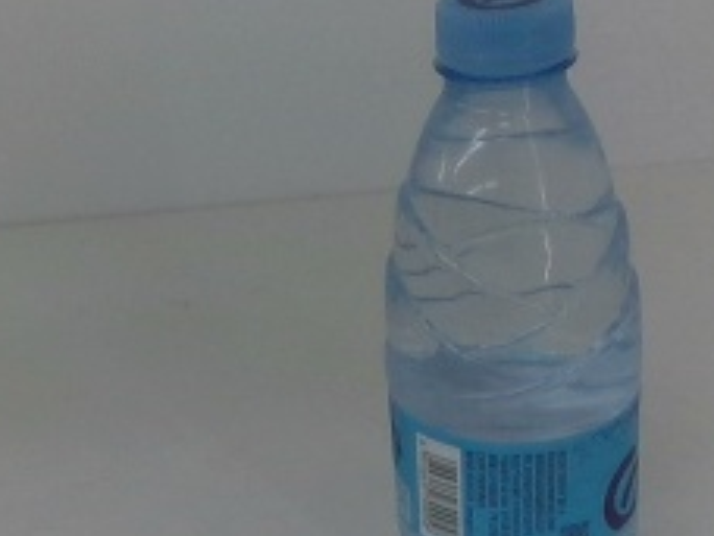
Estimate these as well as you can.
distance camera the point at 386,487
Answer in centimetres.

Looks like 44.6cm.

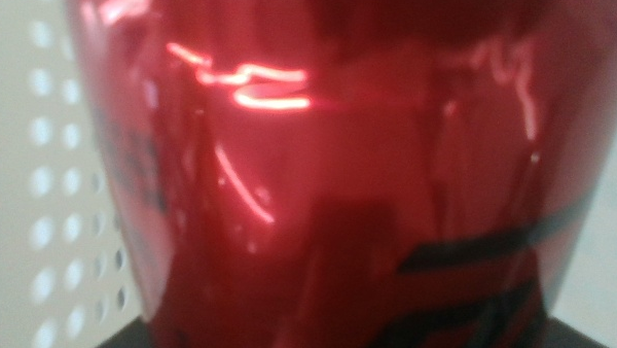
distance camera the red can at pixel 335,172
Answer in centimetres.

Looks like 24.6cm.

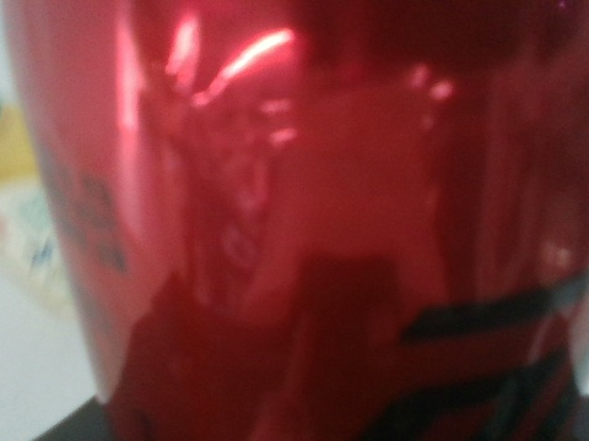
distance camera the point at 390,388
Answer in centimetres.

Looks like 15.2cm.

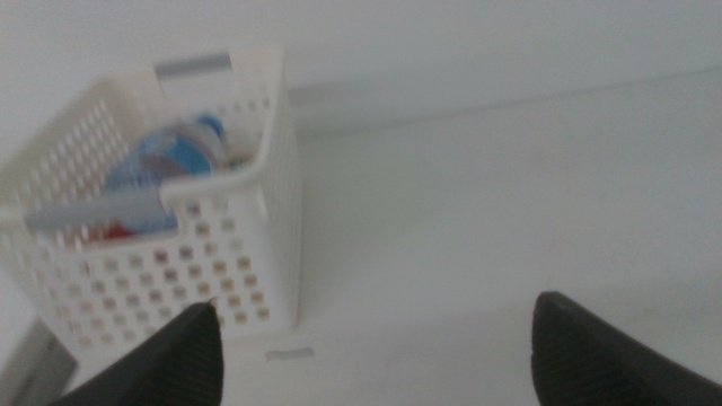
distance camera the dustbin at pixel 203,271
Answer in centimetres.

Looks like 29.8cm.

